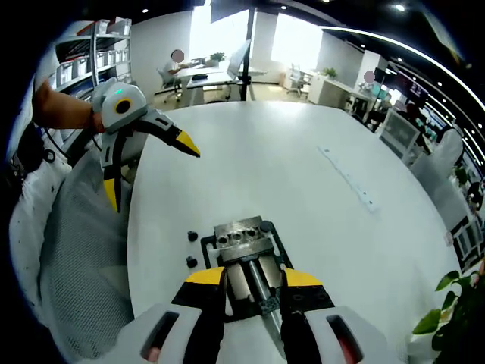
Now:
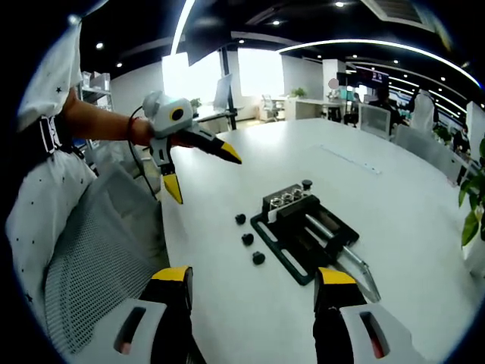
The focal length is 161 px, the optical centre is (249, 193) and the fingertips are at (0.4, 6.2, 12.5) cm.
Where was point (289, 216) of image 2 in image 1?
[229, 261]
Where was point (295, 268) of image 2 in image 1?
[223, 307]
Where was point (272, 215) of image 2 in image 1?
[214, 253]
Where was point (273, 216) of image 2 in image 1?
[213, 257]
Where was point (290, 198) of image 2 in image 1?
[240, 238]
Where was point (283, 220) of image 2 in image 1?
[223, 263]
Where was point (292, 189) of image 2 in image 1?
[250, 223]
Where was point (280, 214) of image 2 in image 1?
[221, 256]
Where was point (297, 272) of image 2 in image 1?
[224, 311]
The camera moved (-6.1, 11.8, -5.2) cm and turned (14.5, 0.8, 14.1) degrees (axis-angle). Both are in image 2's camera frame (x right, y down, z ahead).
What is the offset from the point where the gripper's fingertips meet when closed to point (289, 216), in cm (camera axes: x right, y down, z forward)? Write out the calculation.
Same point in image 1: (229, 261)
Lens distortion: small
With the camera's turn undone = (229, 261) rotated by (-14.5, -0.8, -14.1) degrees = (249, 320)
Disparity in y = 320 - 216 = 104 px
Pixels from centre = 320 - 193 = 127 px
Depth = (focal length * move down - pixels from centre * move ahead) / disparity = (161 * 11.8 - 127 * (-5.2)) / 104 = (1899.8 - (-660.4)) / 104 = 2560.2 / 104 = 24.6 cm
Right of the camera = (x - centre x) * depth / focal length = (289 - 249) * 24.6 / 161 = 6.1 cm
Down from the camera = (y - centre y) * depth / focal length = (216 - 193) * 24.6 / 161 = 3.5 cm
From the fingertips = (right, down, depth) - fingertips = (6.1, 3.5, 24.6) - (0.4, 6.2, 12.5) = (5.7, -2.7, 12.1) cm
If I closed now, would that point be between the fingertips? no
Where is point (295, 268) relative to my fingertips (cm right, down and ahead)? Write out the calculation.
Same point in image 1: (223, 307)
Lens distortion: too large to triangulate
Estimated depth ~ 20.2 cm
Right of the camera ~ 6.3 cm
Down from the camera ~ 10.6 cm
From the fingertips = (right, down, depth) - fingertips = (6.3, 10.6, 20.2) - (0.4, 6.2, 12.5) = (5.9, 4.4, 7.7) cm
If I closed now, would that point be between the fingertips? no
